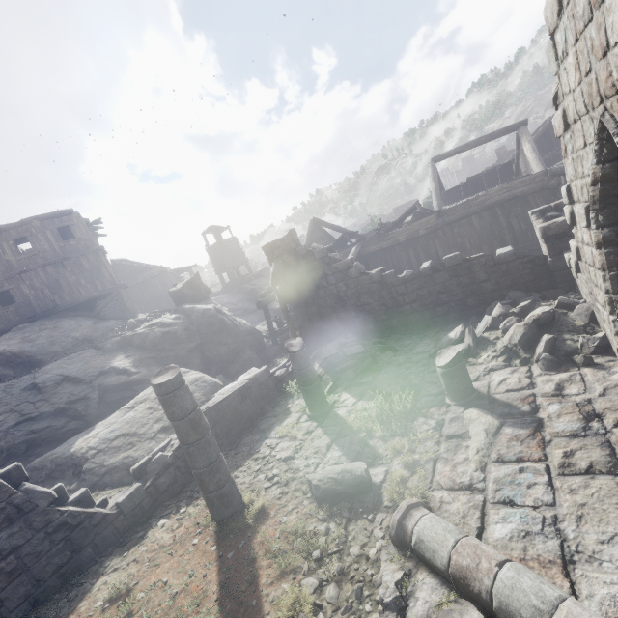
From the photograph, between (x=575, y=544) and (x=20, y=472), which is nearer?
(x=575, y=544)

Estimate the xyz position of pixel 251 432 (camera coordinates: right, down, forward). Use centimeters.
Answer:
(-175, 375, 942)

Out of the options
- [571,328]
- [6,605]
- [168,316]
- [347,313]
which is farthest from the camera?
[168,316]

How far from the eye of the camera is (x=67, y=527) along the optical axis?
5.84 meters

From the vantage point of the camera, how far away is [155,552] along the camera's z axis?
571cm

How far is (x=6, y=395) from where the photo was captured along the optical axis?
12781 millimetres

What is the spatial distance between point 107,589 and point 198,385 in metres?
7.02

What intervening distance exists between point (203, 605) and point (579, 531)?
503 cm

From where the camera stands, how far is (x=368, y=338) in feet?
40.0

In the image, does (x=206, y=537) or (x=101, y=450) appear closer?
(x=206, y=537)

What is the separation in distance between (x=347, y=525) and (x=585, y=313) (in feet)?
23.2

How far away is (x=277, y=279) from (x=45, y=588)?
10.5 metres

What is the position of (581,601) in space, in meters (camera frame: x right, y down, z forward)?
(2.70, 2.90, 3.06)

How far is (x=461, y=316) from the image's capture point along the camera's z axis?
11.3m

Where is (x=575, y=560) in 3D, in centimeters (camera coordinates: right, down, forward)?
(290, 274, 337)

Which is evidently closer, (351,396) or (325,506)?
(325,506)

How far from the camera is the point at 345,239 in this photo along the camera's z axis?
66.3 feet

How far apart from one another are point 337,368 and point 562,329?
6132mm

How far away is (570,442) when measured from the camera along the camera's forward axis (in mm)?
4727

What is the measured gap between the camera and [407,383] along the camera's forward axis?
27.6 feet

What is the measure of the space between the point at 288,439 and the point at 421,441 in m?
3.58

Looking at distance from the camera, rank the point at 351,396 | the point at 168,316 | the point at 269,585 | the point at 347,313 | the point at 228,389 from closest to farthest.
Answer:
1. the point at 269,585
2. the point at 351,396
3. the point at 228,389
4. the point at 347,313
5. the point at 168,316

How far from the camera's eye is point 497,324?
28.0 feet
